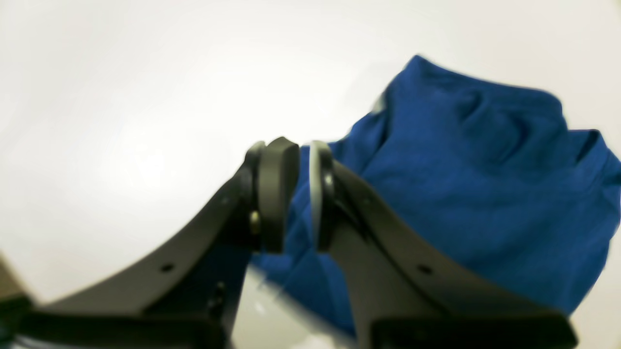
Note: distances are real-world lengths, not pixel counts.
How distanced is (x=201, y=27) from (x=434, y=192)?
0.704ft

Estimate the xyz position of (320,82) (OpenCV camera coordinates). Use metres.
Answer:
(0.008, -0.070, 0.201)

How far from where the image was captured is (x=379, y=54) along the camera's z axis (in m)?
0.20

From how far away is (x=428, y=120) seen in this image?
19.9 centimetres

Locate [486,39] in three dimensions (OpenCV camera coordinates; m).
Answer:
(0.139, -0.107, 0.208)

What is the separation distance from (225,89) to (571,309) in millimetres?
297

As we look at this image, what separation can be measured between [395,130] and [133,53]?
20.7cm

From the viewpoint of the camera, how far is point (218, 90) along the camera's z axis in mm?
199

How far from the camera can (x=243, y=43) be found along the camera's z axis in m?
0.20

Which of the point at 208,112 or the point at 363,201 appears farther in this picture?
the point at 208,112

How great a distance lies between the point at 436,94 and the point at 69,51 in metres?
0.28

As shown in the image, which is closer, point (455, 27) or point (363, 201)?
point (363, 201)

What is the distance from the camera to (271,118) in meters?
0.20

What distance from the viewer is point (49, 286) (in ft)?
0.60

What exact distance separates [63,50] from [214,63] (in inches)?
4.53

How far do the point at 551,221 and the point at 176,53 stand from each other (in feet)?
1.00

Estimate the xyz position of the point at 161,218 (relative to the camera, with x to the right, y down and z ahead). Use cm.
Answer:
(-10.7, 3.1, 19.0)

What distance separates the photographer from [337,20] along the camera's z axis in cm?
20.6

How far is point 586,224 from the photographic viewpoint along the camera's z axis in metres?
0.19

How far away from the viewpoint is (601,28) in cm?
21.5

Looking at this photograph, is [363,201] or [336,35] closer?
[363,201]
